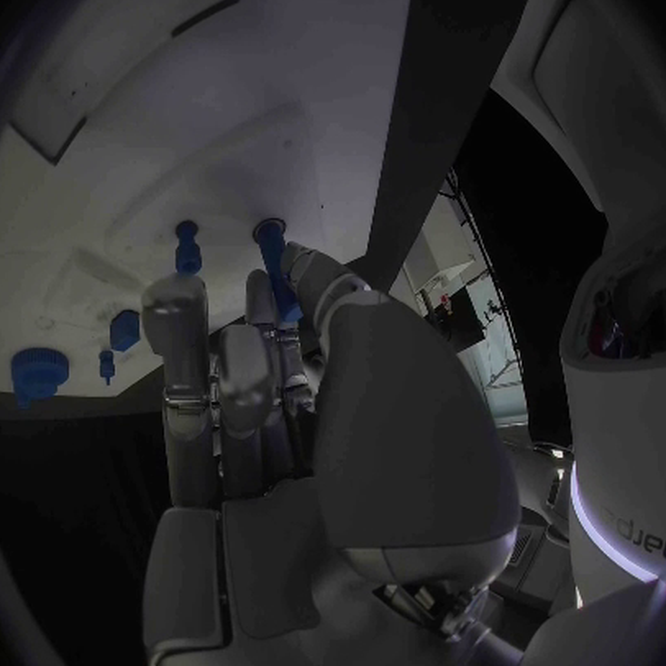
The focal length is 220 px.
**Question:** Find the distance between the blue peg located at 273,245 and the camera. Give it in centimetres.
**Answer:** That's 12 cm.

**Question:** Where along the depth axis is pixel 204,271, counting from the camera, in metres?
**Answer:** The camera is 0.13 m from pixel 204,271.

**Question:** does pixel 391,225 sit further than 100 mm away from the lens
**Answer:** Yes.

